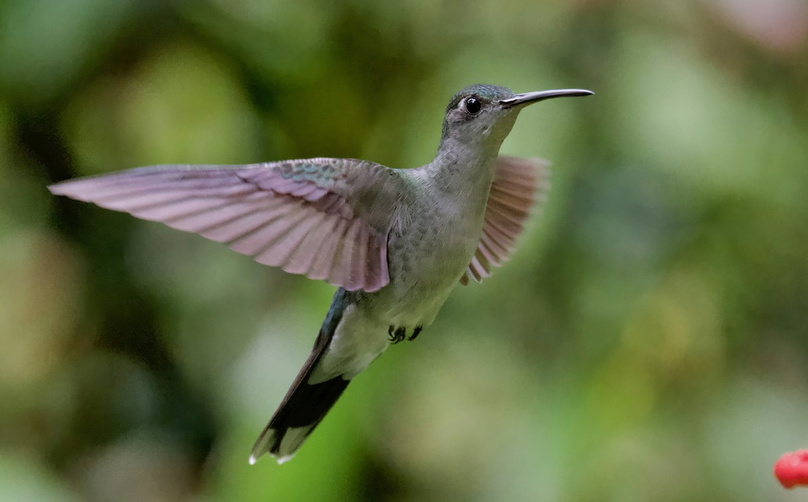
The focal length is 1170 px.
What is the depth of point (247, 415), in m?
0.396
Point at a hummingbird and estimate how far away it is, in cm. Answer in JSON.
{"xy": [355, 233], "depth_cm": 26.9}
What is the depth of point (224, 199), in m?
0.245
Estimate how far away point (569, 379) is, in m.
0.394
